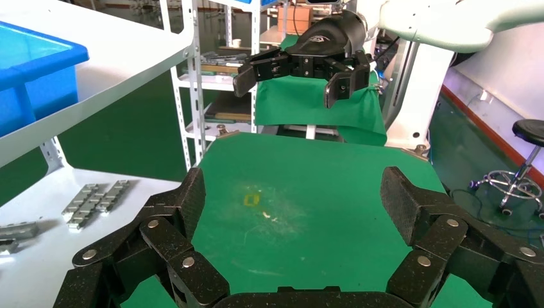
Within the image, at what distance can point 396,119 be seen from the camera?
138.1 centimetres

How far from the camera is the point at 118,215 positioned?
1.916 ft

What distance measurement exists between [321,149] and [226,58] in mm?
848

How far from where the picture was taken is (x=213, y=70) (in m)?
1.243

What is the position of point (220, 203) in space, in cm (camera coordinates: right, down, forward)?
(-9.7, 8.5, 51.7)

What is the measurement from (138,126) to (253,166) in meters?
1.690

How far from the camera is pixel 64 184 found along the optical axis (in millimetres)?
646

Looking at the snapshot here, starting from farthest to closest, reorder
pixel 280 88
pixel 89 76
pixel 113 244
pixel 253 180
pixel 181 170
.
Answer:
pixel 181 170
pixel 280 88
pixel 253 180
pixel 89 76
pixel 113 244

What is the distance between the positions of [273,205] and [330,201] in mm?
112

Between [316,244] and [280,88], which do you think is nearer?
[316,244]

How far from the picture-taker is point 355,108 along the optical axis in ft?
3.575

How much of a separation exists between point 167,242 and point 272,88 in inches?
40.08

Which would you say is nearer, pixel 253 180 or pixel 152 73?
pixel 152 73

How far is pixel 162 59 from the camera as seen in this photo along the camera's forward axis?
1.366 ft

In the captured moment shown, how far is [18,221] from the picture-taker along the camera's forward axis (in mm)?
544

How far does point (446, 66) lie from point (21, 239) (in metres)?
1.508

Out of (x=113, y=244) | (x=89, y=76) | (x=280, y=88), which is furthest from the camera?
(x=280, y=88)

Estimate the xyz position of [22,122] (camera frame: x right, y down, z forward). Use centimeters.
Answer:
(-21.7, -3.0, 24.0)

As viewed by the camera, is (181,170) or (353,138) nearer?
(353,138)

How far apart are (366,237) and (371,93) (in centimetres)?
70.0

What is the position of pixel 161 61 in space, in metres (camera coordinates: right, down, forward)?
(-0.165, -0.142, 0.414)

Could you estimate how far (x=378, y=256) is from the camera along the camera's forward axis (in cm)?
44.6

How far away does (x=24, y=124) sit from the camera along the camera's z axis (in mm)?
241
